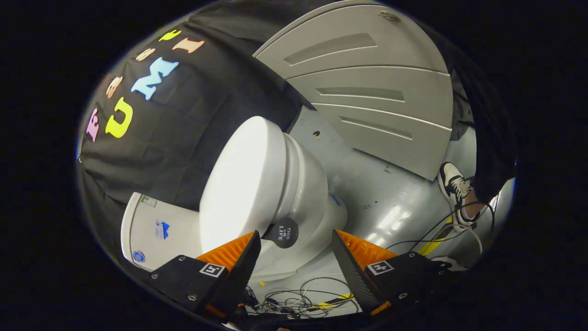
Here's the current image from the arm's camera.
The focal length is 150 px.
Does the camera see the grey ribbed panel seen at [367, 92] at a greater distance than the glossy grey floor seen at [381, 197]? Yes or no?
no

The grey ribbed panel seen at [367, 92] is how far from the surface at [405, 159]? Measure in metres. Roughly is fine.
approx. 0.25 metres

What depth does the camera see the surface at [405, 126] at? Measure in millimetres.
approx. 212 millimetres

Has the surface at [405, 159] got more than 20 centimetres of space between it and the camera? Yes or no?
yes

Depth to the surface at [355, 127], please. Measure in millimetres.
approx. 365 millimetres

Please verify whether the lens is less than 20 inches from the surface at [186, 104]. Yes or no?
no

